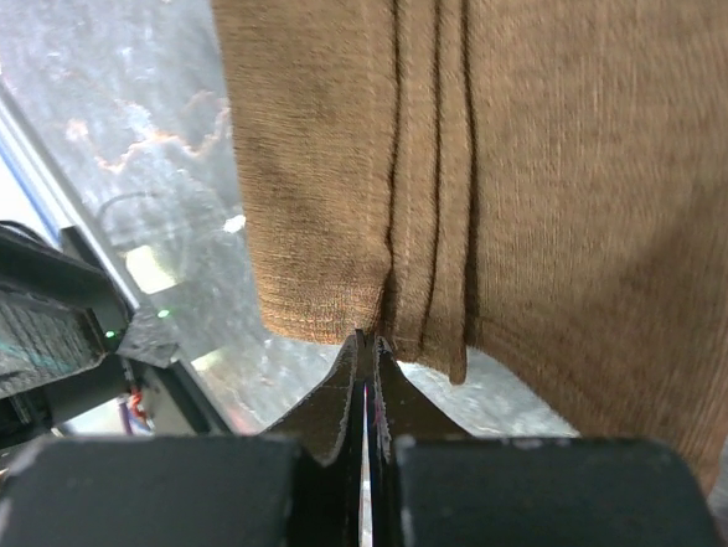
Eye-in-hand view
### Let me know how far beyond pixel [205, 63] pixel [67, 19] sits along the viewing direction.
Pixel [67, 19] sits 7.4 cm further back.

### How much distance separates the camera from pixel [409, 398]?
9.5 cm from the camera.

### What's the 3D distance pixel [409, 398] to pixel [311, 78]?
I'd say 9.7 cm.

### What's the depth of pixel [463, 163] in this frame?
Close to 12.2 cm.

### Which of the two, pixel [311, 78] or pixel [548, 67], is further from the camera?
Pixel [311, 78] is further.

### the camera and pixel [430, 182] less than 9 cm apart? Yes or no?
no

